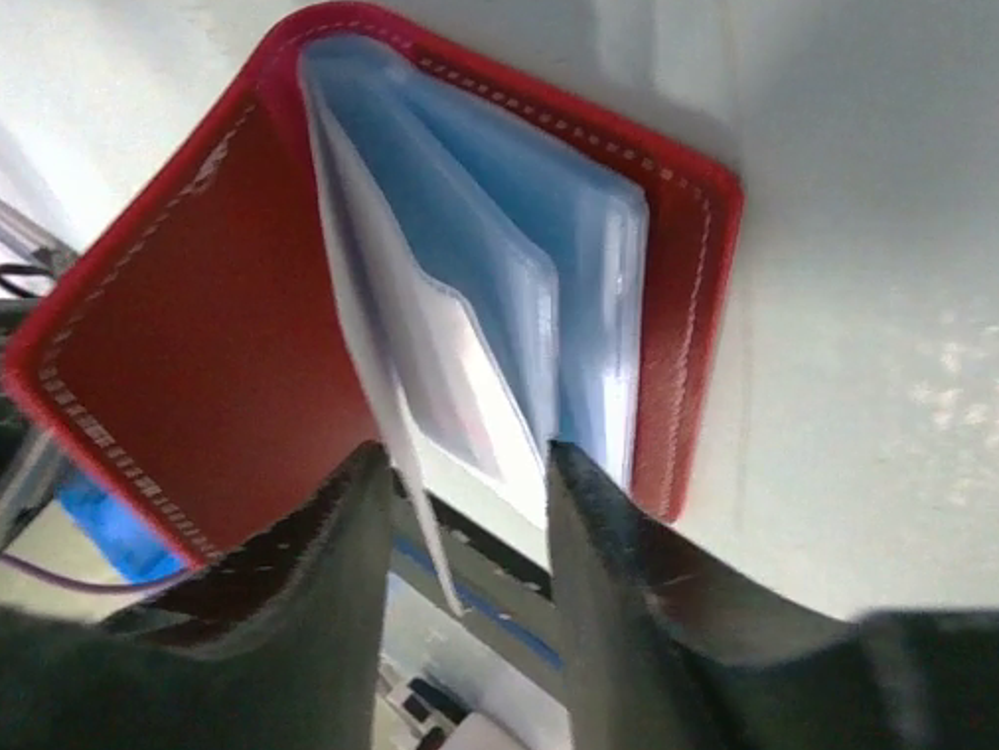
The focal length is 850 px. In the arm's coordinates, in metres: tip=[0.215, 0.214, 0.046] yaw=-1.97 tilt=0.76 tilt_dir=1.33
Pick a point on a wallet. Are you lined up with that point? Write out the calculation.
Wallet: pixel (409, 265)
Going straight down, the gripper lands at: (483, 440)
Error right in the picture ≈ -0.018 m
Error up in the picture ≈ 0.032 m
Picture right, in the arm's axes = (cos(yaw), sin(yaw)) = (cos(-1.97), sin(-1.97)) = (-0.389, -0.921)
Picture up, in the arm's axes = (-sin(yaw), cos(yaw)) = (0.921, -0.389)
Move = error right × picture right + error up × picture up = -0.018 × (-0.389, -0.921) + 0.032 × (0.921, -0.389) = (0.036, 0.004) m
Target = tip + move = (0.215, 0.214) + (0.036, 0.004) = (0.251, 0.218) m
Length of the move = √(0.036² + 0.004²) = 0.036 m
Lined up (within 0.02 m)? 0.036 ≥ 0.02, so no
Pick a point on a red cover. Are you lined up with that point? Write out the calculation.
Red cover: pixel (176, 358)
Going straight down, the gripper lands at: (483, 440)
Error right in the picture ≈ -0.042 m
Error up in the picture ≈ 0.016 m
Picture right, in the arm's axes = (cos(yaw), sin(yaw)) = (cos(-1.97), sin(-1.97)) = (-0.389, -0.921)
Picture up, in the arm's axes = (-sin(yaw), cos(yaw)) = (0.921, -0.389)
Move = error right × picture right + error up × picture up = -0.042 × (-0.389, -0.921) + 0.016 × (0.921, -0.389) = (0.031, 0.032) m
Target = tip + move = (0.215, 0.214) + (0.031, 0.032) = (0.246, 0.246) m
Length of the move = √(0.031² + 0.032²) = 0.045 m
Lined up (within 0.02 m)? 0.045 ≥ 0.02, so no
